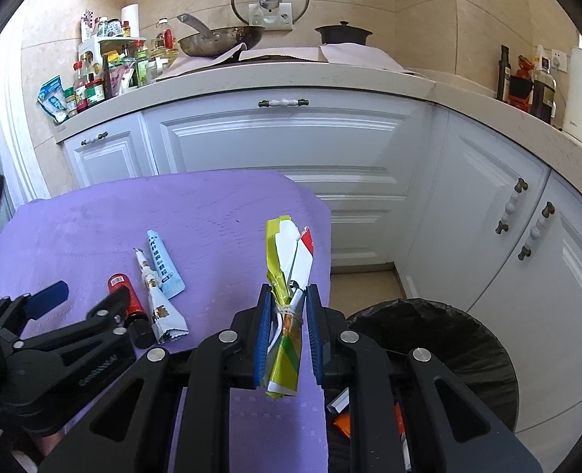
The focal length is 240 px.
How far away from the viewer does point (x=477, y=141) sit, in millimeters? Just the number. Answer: 368
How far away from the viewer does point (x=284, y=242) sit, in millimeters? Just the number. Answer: 125
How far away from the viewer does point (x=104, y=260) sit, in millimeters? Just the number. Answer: 209
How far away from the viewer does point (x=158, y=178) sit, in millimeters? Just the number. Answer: 342
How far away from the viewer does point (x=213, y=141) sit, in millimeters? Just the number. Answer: 571
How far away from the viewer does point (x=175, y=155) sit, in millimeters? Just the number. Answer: 590
